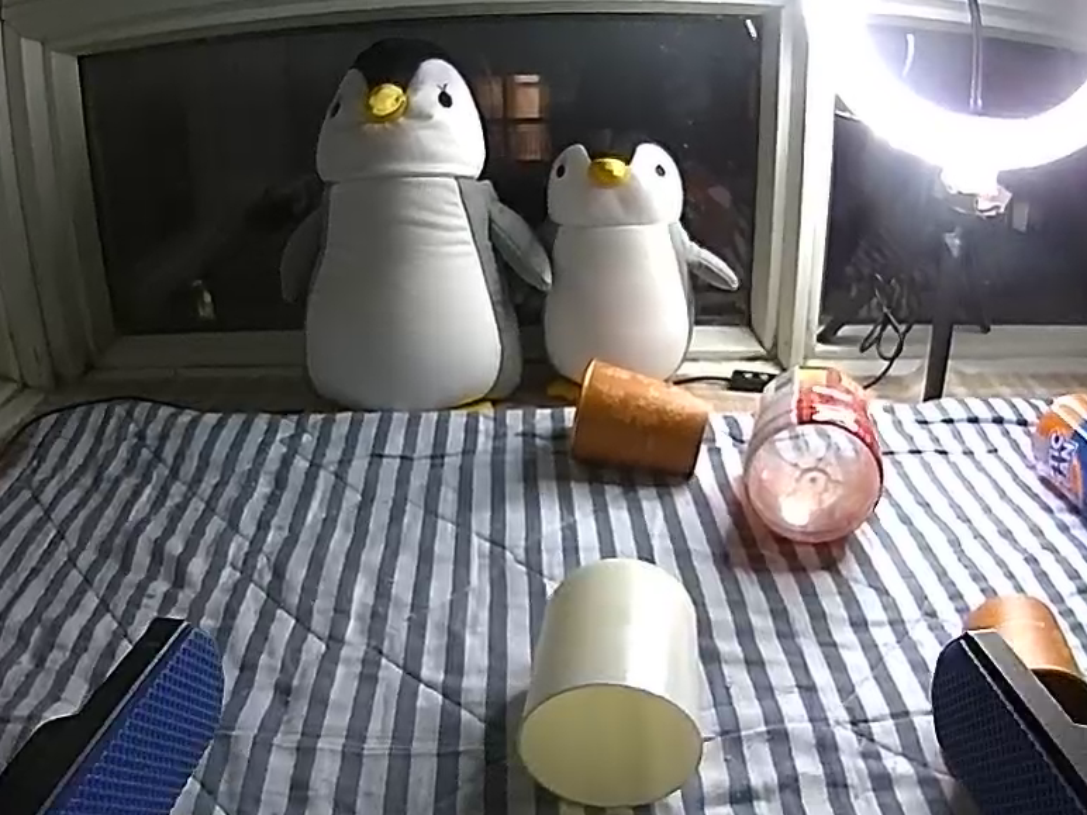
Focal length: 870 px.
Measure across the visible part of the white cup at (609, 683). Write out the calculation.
Actual size ≈ 7.0 cm
Edge pixels: (528, 683), (703, 683)
Size in pixels = 703 − 528 = 175 px
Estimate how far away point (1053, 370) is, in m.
0.744
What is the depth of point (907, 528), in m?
0.521
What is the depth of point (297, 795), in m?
0.332
